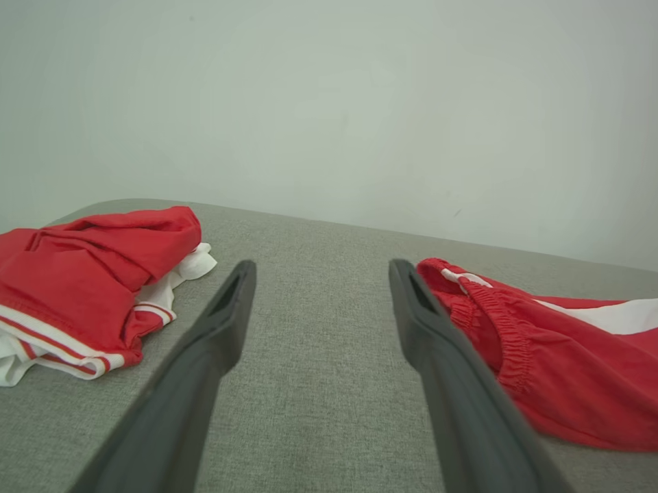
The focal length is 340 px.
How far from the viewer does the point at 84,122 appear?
22.22 inches

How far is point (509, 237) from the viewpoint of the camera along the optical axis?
683mm

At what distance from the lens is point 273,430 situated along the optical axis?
197mm

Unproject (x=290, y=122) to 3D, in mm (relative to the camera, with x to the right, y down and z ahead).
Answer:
(-68, -218, 576)

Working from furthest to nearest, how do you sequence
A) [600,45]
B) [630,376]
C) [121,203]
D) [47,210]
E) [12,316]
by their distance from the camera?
[47,210], [600,45], [121,203], [630,376], [12,316]

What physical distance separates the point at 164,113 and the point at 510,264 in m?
0.595

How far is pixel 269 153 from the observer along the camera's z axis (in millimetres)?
597

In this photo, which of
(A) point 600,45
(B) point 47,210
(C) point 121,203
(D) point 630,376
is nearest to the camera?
(D) point 630,376

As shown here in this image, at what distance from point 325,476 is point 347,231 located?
0.316 meters

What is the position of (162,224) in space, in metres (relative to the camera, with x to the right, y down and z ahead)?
(-0.133, -0.018, 0.261)

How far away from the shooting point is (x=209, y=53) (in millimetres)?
529

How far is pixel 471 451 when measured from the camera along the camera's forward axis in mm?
59

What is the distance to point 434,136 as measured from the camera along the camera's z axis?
595mm

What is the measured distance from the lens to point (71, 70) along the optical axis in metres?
0.530

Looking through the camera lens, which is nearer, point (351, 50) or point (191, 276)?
point (191, 276)

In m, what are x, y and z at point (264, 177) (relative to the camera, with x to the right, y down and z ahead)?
(-0.120, -0.129, 0.614)

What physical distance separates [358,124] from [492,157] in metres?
0.253

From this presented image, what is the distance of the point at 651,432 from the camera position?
0.692ft

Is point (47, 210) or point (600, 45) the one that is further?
point (47, 210)

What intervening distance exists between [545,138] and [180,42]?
652 millimetres

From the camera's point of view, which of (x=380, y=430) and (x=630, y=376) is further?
(x=630, y=376)

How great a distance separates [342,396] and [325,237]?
230mm

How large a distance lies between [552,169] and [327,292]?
0.558 m
